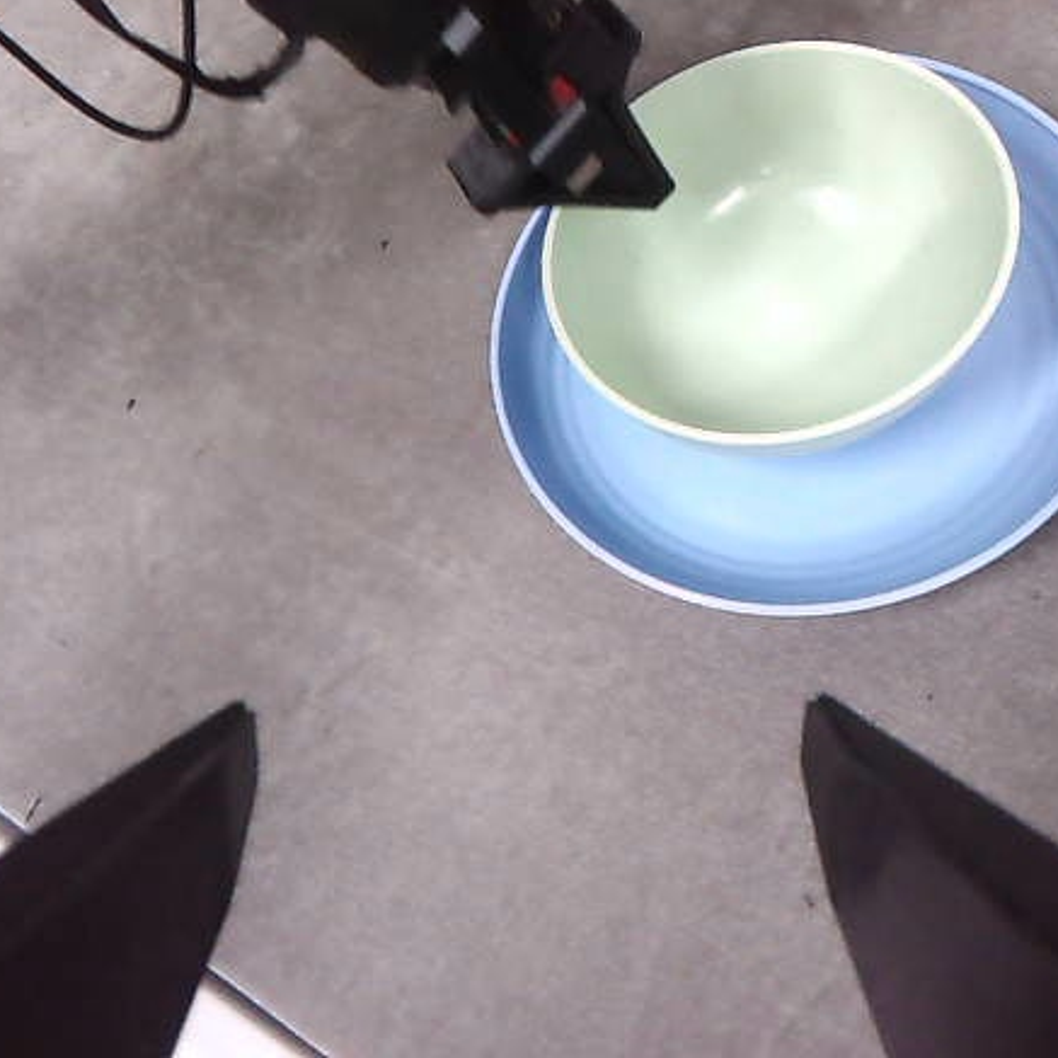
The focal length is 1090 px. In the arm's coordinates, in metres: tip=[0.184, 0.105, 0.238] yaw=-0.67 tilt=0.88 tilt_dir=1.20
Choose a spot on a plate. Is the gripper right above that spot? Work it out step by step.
Plate: pixel (1039, 429)
Going straight down, the gripper lands at: (784, 907)
Error right in the image ≈ 0.090 m
Error up in the image ≈ 0.131 m
Image right, in the arm's axes = (cos(yaw), sin(yaw)) = (cos(-0.67), sin(-0.67)) = (0.784, -0.621)
Image up, in the arm's axes = (-sin(yaw), cos(yaw)) = (0.621, 0.784)
Move = error right × image right + error up × image up = 0.090 × (0.784, -0.621) + 0.131 × (0.621, 0.784) = (0.152, 0.047) m
Goal = tip + move = (0.184, 0.105) + (0.152, 0.047) = (0.336, 0.152) m
Length of the move = √(0.152² + 0.047²) = 0.159 m
Lined up (within 0.02 m)? 0.159 ≥ 0.02, so no
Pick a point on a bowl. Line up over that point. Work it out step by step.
Bowl: pixel (773, 233)
Going straight down, the gripper lands at: (784, 907)
Error right in the image ≈ 0.020 m
Error up in the image ≈ 0.221 m
Image right, in the arm's axes = (cos(yaw), sin(yaw)) = (cos(-0.67), sin(-0.67)) = (0.784, -0.621)
Image up, in the arm's axes = (-sin(yaw), cos(yaw)) = (0.621, 0.784)
Move = error right × image right + error up × image up = 0.020 × (0.784, -0.621) + 0.221 × (0.621, 0.784) = (0.153, 0.161) m
Goal = tip + move = (0.184, 0.105) + (0.153, 0.161) = (0.337, 0.266) m
Length of the move = √(0.153² + 0.161²) = 0.222 m
Lined up before the move (within 0.02 m)? 0.222 ≥ 0.02, so no
